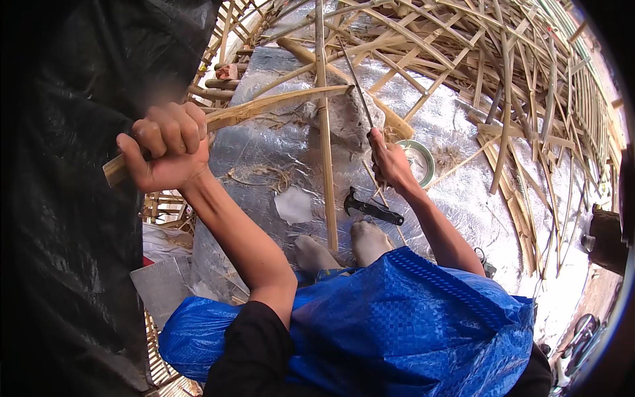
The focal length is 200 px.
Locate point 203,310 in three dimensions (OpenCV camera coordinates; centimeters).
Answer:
(-20.7, 19.8, 26.0)

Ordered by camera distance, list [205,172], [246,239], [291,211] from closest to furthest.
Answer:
[205,172] < [246,239] < [291,211]

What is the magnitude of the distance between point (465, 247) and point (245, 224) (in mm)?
365

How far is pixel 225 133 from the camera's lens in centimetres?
61.1

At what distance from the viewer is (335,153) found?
538mm

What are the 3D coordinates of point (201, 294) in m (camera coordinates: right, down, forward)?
(-0.481, 0.388, 0.614)

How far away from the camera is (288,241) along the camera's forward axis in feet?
1.833

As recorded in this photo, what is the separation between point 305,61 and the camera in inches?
21.80

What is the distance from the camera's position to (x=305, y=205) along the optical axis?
549 millimetres

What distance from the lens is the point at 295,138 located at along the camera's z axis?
1.841 ft

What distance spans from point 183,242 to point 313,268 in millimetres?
1141

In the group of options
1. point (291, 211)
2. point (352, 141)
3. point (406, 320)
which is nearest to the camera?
point (406, 320)

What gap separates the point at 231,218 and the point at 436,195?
48.0 centimetres

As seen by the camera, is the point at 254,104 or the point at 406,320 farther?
the point at 254,104

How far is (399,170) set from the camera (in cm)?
35.3

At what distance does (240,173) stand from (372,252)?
1.472 feet

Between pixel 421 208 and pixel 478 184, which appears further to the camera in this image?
pixel 478 184

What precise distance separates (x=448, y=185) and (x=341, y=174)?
11.64 inches

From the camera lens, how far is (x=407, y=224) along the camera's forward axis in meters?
0.492

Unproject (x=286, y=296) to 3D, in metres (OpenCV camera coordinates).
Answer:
(-0.065, 0.170, 0.305)

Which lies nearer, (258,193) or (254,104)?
(254,104)

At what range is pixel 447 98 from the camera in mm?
478

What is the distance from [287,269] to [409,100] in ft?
1.747
